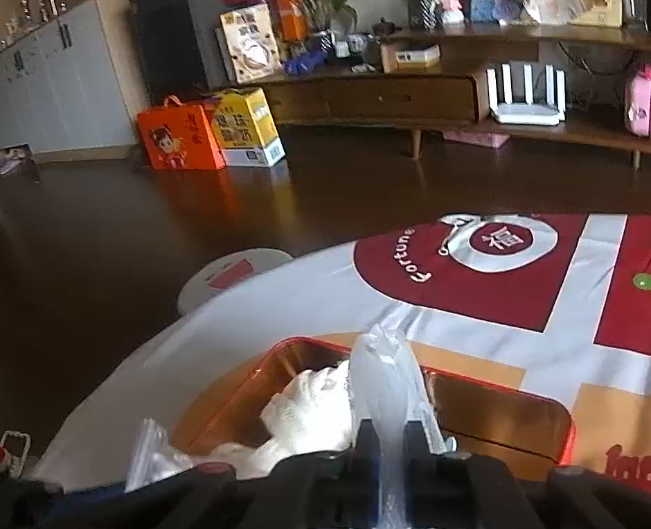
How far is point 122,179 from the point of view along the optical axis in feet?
8.38

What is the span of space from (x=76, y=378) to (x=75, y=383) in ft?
0.05

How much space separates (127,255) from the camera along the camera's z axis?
1823mm

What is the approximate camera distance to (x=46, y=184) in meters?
3.01

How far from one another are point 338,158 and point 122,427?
69.48 inches

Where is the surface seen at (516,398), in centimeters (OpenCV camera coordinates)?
(9.7, 6.8, 24.4)

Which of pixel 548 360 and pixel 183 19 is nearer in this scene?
pixel 548 360

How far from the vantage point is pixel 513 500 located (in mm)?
73

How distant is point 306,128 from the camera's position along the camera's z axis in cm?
228.7

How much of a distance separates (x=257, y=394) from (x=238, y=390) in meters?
0.01

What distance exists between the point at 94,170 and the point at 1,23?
5.991ft

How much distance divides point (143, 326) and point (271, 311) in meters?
1.09

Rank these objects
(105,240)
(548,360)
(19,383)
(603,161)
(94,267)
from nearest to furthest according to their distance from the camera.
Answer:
(548,360), (19,383), (603,161), (94,267), (105,240)

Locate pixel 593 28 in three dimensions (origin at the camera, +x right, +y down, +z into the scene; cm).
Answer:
(85.6, -81.3, 142.1)

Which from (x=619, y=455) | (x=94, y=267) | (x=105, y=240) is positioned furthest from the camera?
(x=105, y=240)

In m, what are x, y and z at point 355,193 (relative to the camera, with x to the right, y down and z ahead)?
(0.099, -0.240, 1.745)

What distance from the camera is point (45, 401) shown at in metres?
1.25

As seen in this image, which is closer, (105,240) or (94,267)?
(94,267)

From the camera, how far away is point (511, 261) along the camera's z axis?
0.44m

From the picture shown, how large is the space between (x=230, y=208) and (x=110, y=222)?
638 millimetres

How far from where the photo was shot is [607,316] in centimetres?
35.6

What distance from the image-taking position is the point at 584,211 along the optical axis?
1.37 metres

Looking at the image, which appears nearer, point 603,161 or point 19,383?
point 19,383
